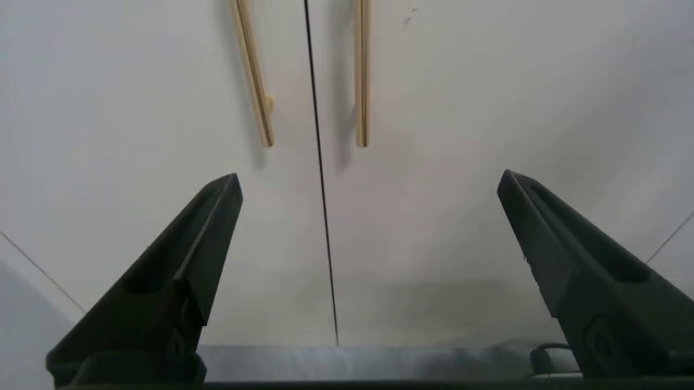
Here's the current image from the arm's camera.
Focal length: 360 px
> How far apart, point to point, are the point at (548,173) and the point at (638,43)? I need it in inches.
Roughly 5.1 in.
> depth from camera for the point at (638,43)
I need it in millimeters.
Roughly 268 mm.
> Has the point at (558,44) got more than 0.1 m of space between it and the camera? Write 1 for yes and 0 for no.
1
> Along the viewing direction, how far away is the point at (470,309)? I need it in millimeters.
Roughly 547 mm.
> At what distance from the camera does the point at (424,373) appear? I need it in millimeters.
Roughly 737 mm.
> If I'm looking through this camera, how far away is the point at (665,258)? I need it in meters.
Roughly 0.459 m.
